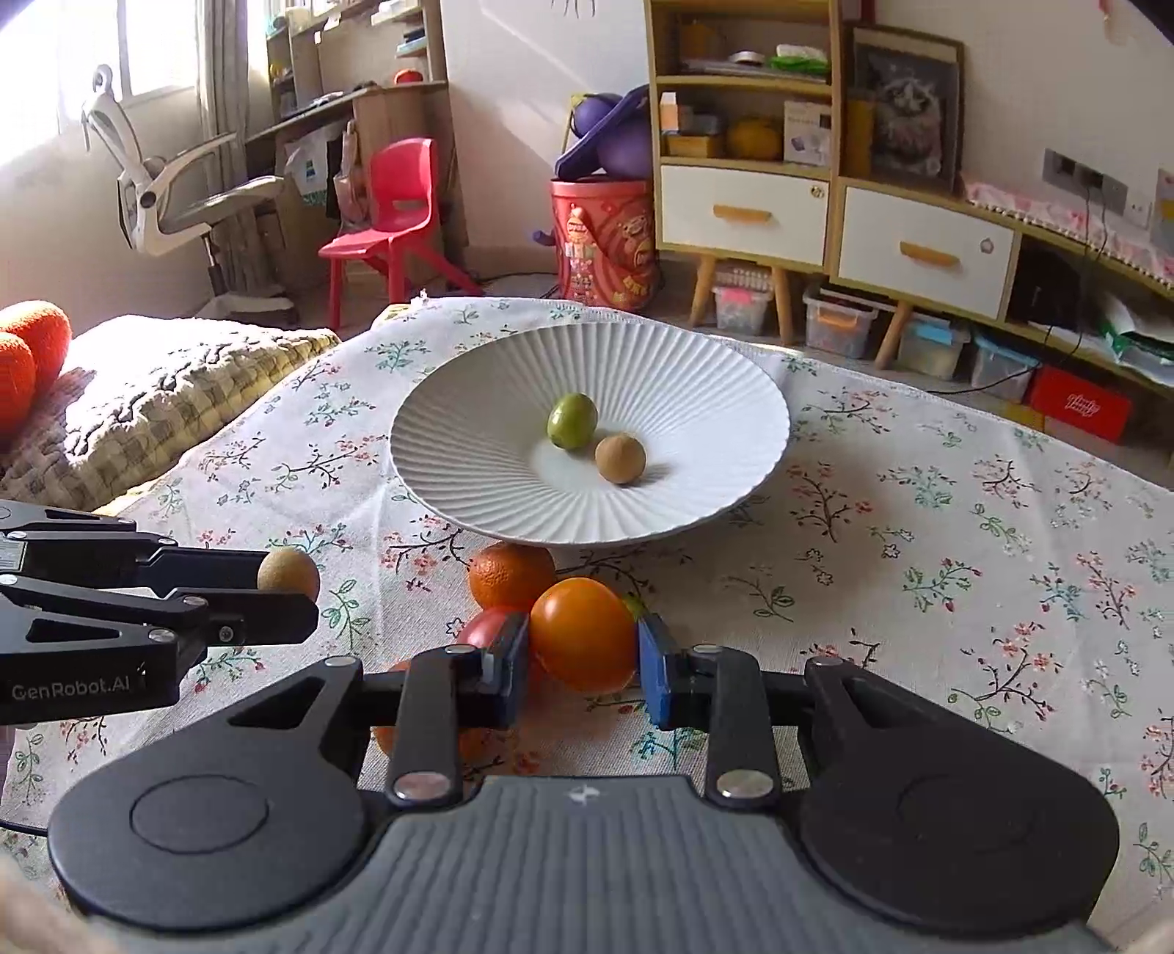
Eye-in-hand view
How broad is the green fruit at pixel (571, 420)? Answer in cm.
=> Roughly 2.7 centimetres.
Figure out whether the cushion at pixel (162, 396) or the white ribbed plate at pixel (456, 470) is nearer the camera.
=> The white ribbed plate is nearer.
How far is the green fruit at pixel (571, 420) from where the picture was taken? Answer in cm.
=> Approximately 29.9 centimetres.
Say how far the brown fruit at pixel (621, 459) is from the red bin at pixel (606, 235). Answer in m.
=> It comes to 1.059 metres.
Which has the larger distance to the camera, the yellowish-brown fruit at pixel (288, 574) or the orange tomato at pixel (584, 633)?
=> Looks like the yellowish-brown fruit.
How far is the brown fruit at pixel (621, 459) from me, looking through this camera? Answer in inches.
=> That's 10.8 inches.
